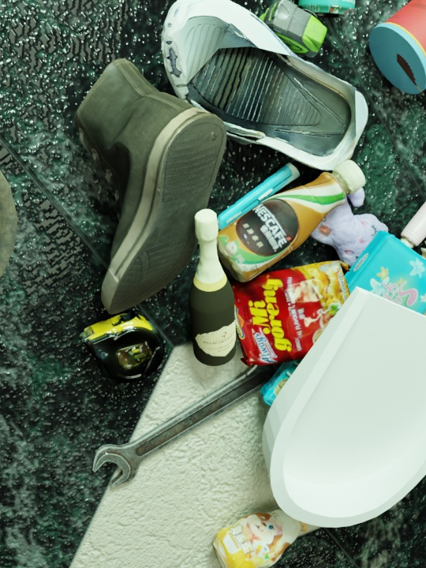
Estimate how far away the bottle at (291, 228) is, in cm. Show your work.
Edges: (221, 263), (361, 170)
Actual size parallel to the image plane ≈ 17.2 cm
Apparent size = √((361 − 221)² + (263 − 170)²) = 168 px
Focal length ≈ 720 px
Depth = focal length × actual size / apparent size = 720 × 17.2 / 168 = 73.7 cm
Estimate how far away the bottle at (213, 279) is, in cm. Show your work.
Edges: (205, 208), (216, 365)
Actual size parallel to the image plane ≈ 15.3 cm
Apparent size = √((216 − 205)² + (365 − 208)²) = 157 px
Depth = focal length × actual size / apparent size = 720 × 15.3 / 157 = 70.2 cm
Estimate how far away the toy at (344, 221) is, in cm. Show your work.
Edges: (311, 236), (362, 187)
Actual size parallel to the image plane ≈ 7.8 cm
Apparent size = √((362 − 311)² + (236 − 187)²) = 71 px
Depth = focal length × actual size / apparent size = 720 × 7.8 / 71 = 79.1 cm
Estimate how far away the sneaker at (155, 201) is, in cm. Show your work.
Edges: (115, 59), (152, 296)
Actual size parallel to the image plane ≈ 22.2 cm
Apparent size = √((152 − 115)² + (296 − 59)²) = 240 px
Depth = focal length × actual size / apparent size = 720 × 22.2 / 240 = 66.6 cm
